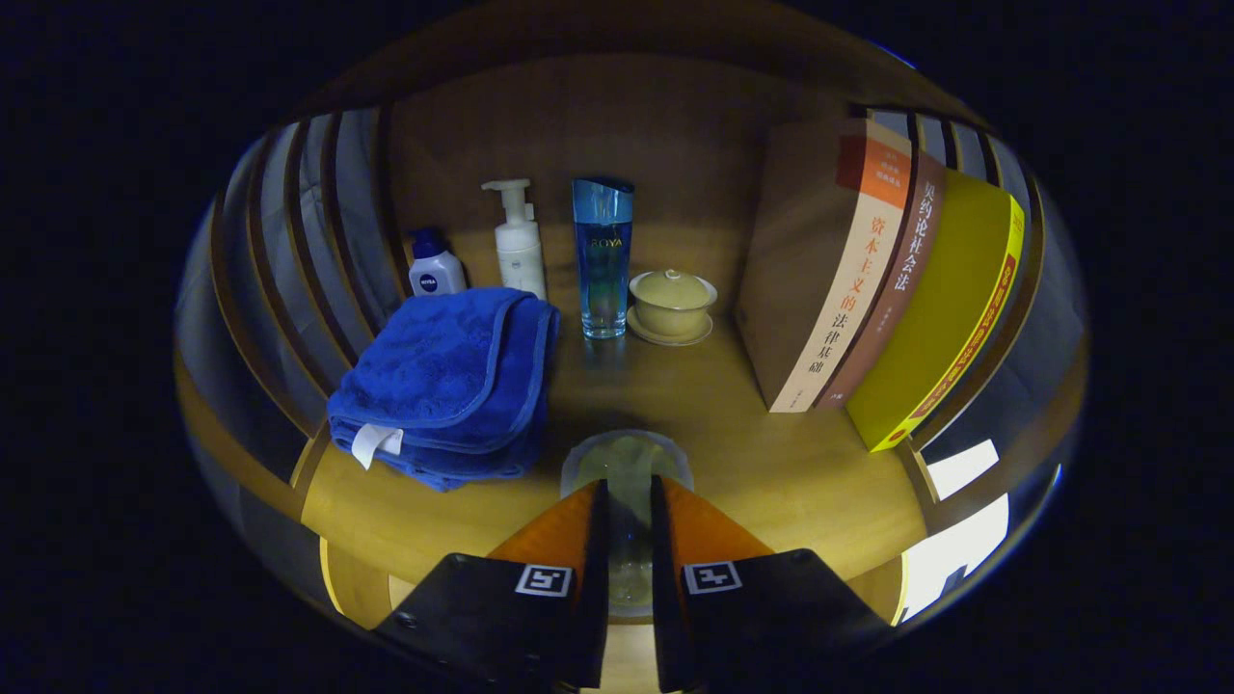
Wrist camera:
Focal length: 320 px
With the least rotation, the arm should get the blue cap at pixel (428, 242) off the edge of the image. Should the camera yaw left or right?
right
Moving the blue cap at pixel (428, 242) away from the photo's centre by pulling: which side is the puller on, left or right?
left
